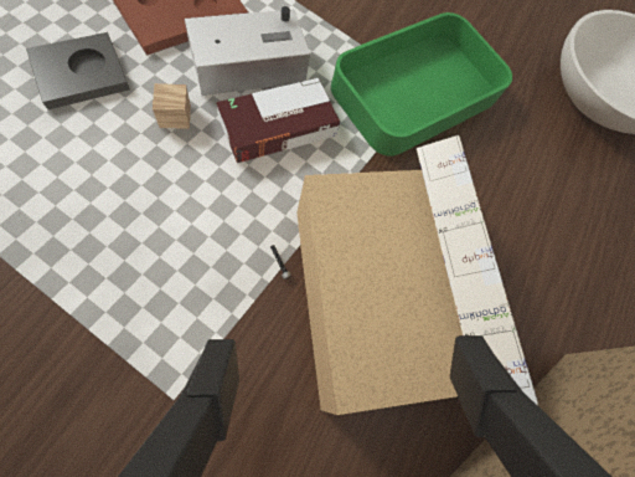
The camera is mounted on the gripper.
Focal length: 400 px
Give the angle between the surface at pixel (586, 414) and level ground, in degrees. 90
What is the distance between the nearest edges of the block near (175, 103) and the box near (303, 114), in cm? 2.2
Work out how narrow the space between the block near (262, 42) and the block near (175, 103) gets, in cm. 1.2
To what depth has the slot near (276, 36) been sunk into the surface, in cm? 0.7
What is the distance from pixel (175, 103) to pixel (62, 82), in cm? 9.1
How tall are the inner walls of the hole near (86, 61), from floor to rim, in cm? 0.6
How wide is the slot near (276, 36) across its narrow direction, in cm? 0.9
